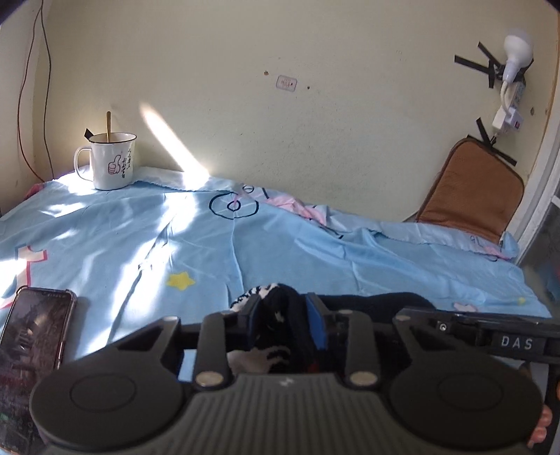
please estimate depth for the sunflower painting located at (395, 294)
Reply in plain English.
No sunflower painting in view, so I can't say.
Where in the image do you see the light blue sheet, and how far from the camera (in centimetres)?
(280, 245), 34.1 cm
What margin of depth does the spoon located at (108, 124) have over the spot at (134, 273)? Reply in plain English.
The front-to-back separation from the spot at (134, 273) back to the spoon located at (108, 124) is 13.5 cm.
